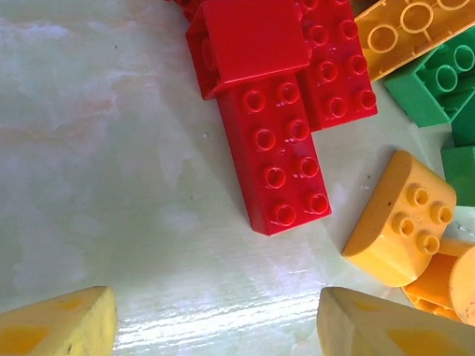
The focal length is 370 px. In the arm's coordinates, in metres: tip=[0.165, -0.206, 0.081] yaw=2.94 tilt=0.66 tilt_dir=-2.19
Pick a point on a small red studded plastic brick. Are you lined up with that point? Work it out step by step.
Small red studded plastic brick: pixel (278, 168)
Where the gripper would land if lowered vertically: (170, 247)
Offset right in the image: about 0.039 m
Offset up in the image: about 0.034 m
Image right, in the arm's axes = (cos(yaw), sin(yaw)) = (cos(2.94), sin(2.94)) = (-0.980, 0.200)
Image up, in the arm's axes = (-sin(yaw), cos(yaw)) = (-0.200, -0.980)
Move = offset right * image right + offset up * image up = 0.039 * (-0.980, 0.200) + 0.034 * (-0.200, -0.980) = (-0.045, -0.026) m
New position = tip + move = (0.165, -0.206) + (-0.045, -0.026) = (0.120, -0.232) m
Length of the move = sqrt((-0.045)^2 + (-0.026)^2) = 0.052 m
Lined up (within 0.02 m)? 0.052 >= 0.02, so no
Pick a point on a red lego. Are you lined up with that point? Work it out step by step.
Red lego: pixel (244, 37)
Where the gripper would land if lowered vertically: (170, 247)
Offset right in the image: about 0.020 m
Offset up in the image: about 0.083 m
Image right, in the arm's axes = (cos(yaw), sin(yaw)) = (cos(2.94), sin(2.94)) = (-0.980, 0.200)
Image up, in the arm's axes = (-sin(yaw), cos(yaw)) = (-0.200, -0.980)
Move = offset right * image right + offset up * image up = 0.020 * (-0.980, 0.200) + 0.083 * (-0.200, -0.980) = (-0.036, -0.077) m
New position = tip + move = (0.165, -0.206) + (-0.036, -0.077) = (0.129, -0.283) m
Length of the move = sqrt((-0.036)^2 + (-0.077)^2) = 0.085 m
Lined up (within 0.02 m)? 0.085 >= 0.02, so no
